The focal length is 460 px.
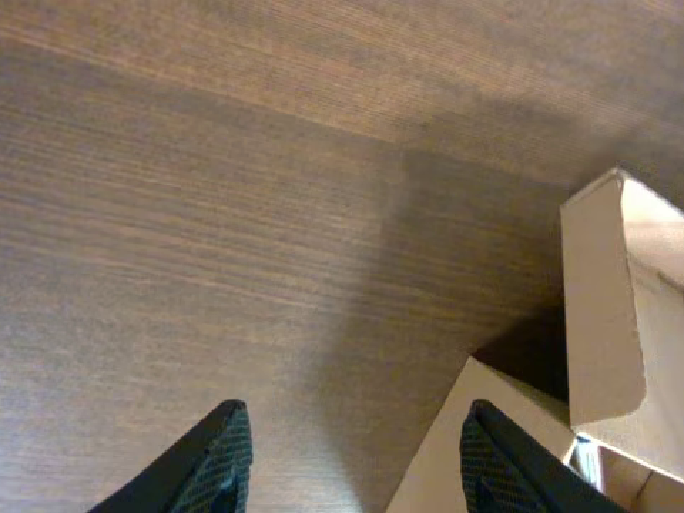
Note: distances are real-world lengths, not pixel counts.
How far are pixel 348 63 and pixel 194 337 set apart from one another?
17.6 cm

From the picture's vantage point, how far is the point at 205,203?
0.838ft

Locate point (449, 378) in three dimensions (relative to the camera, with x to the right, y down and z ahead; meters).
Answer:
(0.070, 0.079, 0.298)

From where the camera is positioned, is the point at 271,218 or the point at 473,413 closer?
the point at 473,413

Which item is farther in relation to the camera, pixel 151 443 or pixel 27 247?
pixel 151 443

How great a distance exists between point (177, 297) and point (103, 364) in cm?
5.3

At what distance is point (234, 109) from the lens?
252 mm

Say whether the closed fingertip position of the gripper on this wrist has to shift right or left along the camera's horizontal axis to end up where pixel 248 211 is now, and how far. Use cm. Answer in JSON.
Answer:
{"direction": "left", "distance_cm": 5.5}

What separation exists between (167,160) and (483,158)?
18.3 centimetres

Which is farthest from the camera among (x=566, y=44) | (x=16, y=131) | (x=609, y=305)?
(x=566, y=44)

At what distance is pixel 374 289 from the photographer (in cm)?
28.0

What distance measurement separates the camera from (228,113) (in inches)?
9.89

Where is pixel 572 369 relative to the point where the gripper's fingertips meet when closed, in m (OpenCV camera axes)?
(0.106, 0.020, 0.120)

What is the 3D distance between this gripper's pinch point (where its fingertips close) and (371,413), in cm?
20.7

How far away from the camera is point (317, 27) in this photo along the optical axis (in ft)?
0.833

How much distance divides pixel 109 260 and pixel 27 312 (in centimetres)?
4.8

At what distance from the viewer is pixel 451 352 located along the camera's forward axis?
0.971 ft

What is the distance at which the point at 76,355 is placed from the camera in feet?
0.831

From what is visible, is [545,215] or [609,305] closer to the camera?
[609,305]

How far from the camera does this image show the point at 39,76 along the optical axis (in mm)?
233

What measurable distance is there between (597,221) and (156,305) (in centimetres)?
24.3

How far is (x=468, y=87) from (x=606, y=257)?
0.417ft

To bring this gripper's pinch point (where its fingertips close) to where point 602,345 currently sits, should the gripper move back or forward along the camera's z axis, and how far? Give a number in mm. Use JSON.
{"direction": "forward", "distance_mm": 110}

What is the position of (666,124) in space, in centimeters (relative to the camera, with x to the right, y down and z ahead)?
(22.4, -9.1, 30.6)

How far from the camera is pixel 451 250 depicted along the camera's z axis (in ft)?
0.940

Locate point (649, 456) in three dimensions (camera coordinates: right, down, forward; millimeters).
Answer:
(143, 93, 206)

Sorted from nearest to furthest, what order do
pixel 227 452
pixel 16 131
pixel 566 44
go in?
pixel 227 452
pixel 16 131
pixel 566 44
